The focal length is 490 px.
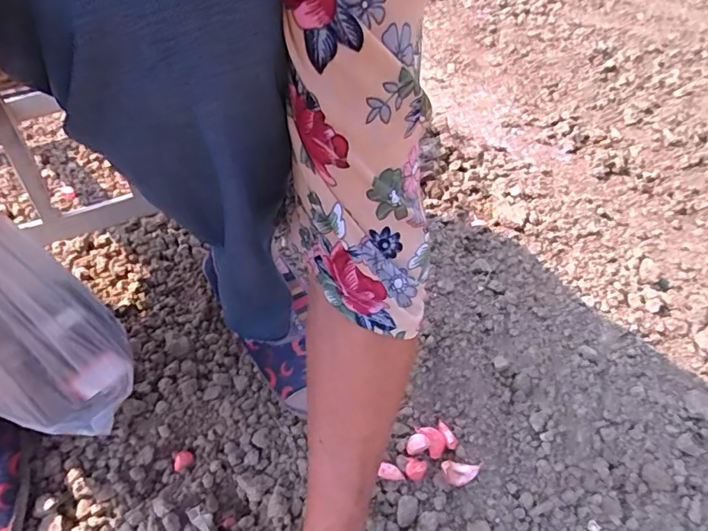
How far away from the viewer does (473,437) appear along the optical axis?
1.494 feet

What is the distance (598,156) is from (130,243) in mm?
759

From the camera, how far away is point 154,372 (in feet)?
1.571

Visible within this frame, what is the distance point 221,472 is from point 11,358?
192 millimetres

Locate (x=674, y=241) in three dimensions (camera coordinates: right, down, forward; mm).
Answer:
(472, -35, 724)

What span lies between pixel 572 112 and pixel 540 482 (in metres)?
0.722

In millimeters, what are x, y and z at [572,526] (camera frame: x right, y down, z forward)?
(184, 220, 413)

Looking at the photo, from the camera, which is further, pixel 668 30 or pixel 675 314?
pixel 668 30

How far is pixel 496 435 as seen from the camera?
18.14 inches

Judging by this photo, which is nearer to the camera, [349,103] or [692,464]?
[349,103]

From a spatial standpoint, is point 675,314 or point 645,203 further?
point 645,203

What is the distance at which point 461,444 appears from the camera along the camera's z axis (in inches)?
17.80

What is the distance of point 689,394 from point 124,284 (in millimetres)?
604

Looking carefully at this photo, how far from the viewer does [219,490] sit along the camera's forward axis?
414mm

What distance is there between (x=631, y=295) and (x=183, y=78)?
564mm

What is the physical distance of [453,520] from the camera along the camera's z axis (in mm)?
413

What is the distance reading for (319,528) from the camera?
0.301 metres

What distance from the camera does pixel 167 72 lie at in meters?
0.163

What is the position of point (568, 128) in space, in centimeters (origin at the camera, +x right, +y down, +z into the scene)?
(39.2, -25.0, 89.7)

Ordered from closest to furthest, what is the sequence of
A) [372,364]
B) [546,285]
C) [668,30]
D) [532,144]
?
[372,364], [546,285], [532,144], [668,30]

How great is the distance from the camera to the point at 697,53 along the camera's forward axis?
990mm

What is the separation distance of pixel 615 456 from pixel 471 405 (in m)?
0.134

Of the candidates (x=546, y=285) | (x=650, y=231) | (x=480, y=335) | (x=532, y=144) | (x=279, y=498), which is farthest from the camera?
(x=532, y=144)
